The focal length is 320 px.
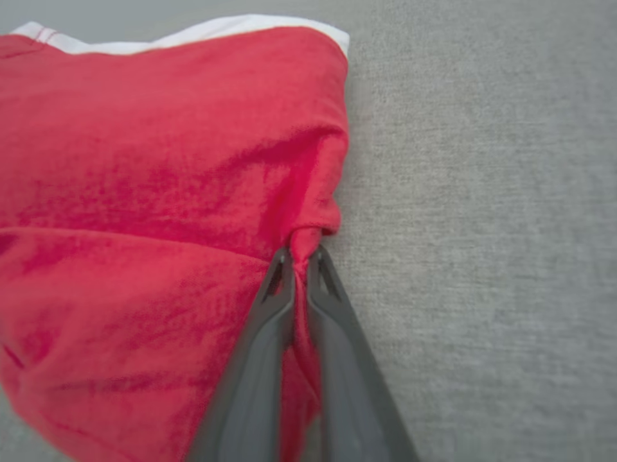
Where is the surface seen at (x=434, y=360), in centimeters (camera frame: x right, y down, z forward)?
(3.3, 3.5, 8.6)

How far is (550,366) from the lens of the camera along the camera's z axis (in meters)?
0.081

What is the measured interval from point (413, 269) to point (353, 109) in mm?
80

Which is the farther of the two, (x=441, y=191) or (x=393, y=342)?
(x=441, y=191)

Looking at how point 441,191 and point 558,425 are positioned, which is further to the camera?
point 441,191

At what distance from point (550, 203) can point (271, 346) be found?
96 mm

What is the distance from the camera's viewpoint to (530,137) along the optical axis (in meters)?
0.117

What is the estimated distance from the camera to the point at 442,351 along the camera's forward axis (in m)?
0.087

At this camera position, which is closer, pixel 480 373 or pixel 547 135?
pixel 480 373

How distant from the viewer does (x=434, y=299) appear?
0.094 metres

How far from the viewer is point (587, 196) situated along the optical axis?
102 mm

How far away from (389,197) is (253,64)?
82 millimetres

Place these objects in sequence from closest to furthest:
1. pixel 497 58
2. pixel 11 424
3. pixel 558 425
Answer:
pixel 558 425 → pixel 11 424 → pixel 497 58

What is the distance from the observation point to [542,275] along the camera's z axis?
0.302ft

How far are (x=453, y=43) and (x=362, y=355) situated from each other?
0.161 m

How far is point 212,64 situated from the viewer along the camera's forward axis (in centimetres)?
14.3

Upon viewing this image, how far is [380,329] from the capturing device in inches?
3.63

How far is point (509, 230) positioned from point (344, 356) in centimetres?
7.0

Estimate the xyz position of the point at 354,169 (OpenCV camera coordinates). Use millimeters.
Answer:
(18, -24, 123)

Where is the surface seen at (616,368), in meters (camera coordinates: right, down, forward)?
(0.075, 0.034, 0.078)

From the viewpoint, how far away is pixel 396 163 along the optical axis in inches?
4.78

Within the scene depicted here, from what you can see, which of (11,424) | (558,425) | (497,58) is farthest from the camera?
(497,58)

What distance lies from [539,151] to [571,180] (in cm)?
1.5
